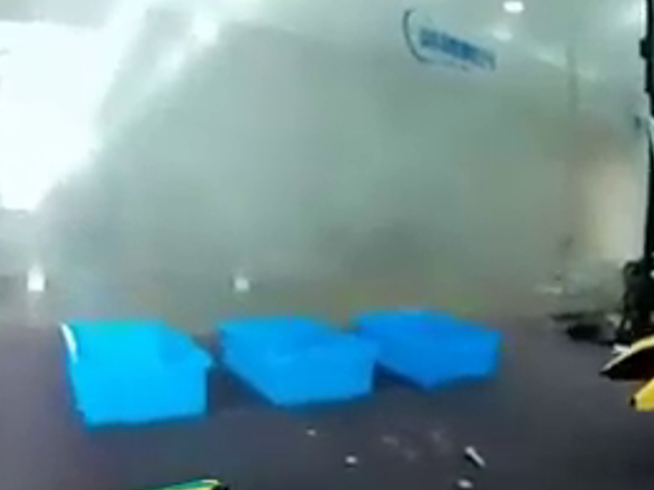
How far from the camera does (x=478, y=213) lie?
1015mm

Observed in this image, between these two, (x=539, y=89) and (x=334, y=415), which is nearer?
(x=334, y=415)

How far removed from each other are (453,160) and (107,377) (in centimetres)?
75.0

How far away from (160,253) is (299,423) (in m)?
0.364

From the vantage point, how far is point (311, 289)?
84.7 centimetres

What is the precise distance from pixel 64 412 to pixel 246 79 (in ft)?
1.734

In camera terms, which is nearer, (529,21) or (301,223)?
(301,223)

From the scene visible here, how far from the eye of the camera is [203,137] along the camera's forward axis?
742mm

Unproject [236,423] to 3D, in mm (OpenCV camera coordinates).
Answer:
(-83, 156, 453)

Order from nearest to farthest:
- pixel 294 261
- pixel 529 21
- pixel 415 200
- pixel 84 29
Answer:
pixel 84 29
pixel 294 261
pixel 415 200
pixel 529 21

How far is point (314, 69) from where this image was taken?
81.8 centimetres

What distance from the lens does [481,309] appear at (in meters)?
1.039

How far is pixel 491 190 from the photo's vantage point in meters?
1.029

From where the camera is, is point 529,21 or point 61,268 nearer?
point 61,268

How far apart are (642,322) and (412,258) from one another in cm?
42.3

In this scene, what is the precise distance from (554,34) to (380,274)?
2.392 ft

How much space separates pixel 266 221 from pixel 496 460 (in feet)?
1.693

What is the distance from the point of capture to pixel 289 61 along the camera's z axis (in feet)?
2.613

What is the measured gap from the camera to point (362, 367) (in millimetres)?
542

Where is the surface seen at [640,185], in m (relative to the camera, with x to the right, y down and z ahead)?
(0.895, -0.184, 1.355)

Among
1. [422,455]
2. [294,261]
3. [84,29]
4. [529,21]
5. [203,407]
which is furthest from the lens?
[529,21]

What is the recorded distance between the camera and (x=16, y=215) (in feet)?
2.048

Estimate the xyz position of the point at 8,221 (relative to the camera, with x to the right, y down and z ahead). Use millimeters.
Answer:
(-421, -37, 619)
